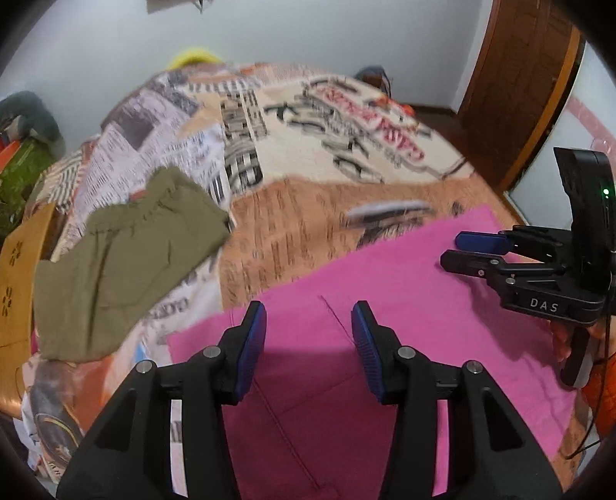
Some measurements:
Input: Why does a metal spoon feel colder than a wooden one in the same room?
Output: Metal conducts heat away from your hand faster than wood does.
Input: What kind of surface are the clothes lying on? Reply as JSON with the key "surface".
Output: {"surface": "bed"}
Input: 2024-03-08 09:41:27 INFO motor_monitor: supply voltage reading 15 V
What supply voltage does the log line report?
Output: 15 V
Input: Which one is more distant from the lens: the pink pants seen at <404, 308> or the olive garment seen at <127, 262>?
Output: olive garment
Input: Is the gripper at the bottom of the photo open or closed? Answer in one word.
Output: Open
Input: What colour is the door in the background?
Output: Dark brown
